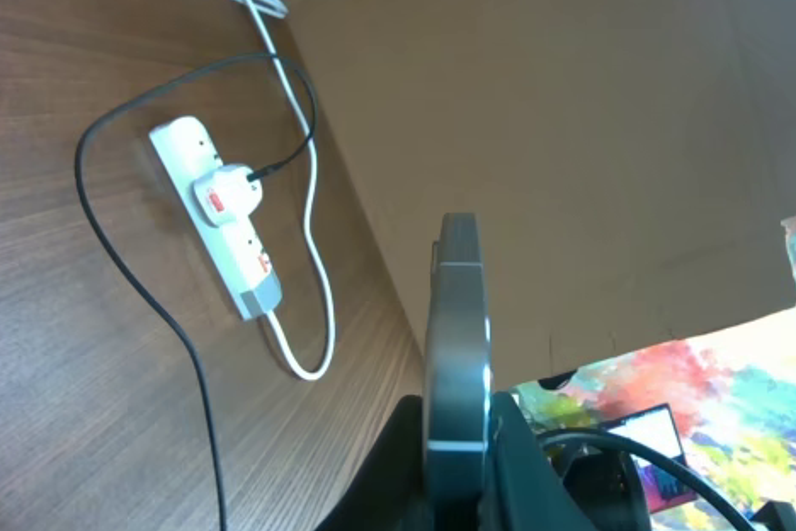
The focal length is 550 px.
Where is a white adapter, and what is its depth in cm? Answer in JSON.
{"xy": [213, 186], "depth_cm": 49.0}
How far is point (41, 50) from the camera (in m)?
0.410
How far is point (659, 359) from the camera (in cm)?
245.5
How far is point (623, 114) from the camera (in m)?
0.844
